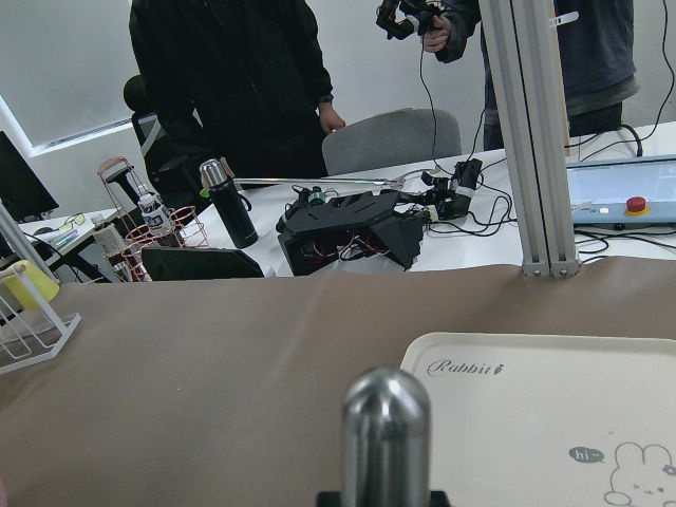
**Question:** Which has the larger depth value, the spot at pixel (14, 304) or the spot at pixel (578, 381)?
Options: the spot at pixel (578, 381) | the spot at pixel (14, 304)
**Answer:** the spot at pixel (14, 304)

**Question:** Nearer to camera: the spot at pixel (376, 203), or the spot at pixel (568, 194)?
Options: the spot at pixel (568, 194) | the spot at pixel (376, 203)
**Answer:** the spot at pixel (568, 194)

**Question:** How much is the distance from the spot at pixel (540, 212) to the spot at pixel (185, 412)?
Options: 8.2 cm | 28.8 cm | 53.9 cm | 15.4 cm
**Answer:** 53.9 cm

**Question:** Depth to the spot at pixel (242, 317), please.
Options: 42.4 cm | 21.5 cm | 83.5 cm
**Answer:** 83.5 cm

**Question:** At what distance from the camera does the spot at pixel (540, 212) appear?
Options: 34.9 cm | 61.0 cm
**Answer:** 61.0 cm

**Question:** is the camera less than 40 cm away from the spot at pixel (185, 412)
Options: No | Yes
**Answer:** No

